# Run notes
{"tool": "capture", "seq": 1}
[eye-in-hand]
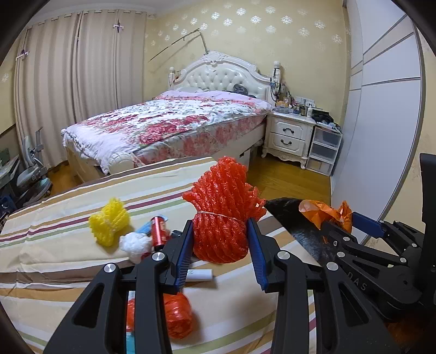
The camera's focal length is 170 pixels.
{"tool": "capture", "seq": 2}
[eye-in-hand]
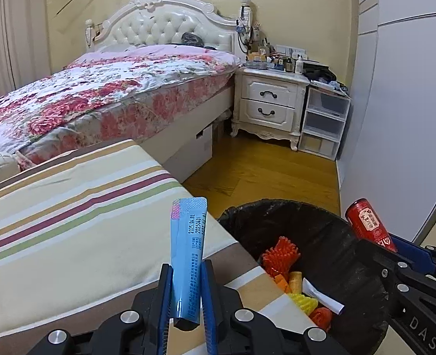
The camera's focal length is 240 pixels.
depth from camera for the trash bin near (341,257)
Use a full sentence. The trash bin near (341,257) is at a depth of 12.7 inches.
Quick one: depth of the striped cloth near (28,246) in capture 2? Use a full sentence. In camera coordinates, the striped cloth near (28,246) in capture 2 has a depth of 6.8 inches.
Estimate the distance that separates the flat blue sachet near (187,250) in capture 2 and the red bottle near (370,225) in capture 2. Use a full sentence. The actual distance between the flat blue sachet near (187,250) in capture 2 and the red bottle near (370,225) in capture 2 is close to 5.1 inches.
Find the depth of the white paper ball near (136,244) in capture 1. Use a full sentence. The white paper ball near (136,244) in capture 1 appears at a camera distance of 7.2 inches.
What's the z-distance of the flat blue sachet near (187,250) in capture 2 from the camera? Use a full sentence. The camera depth at the flat blue sachet near (187,250) in capture 2 is 4.8 inches.
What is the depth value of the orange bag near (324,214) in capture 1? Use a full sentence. The camera sees the orange bag near (324,214) in capture 1 at a depth of 6.1 inches.
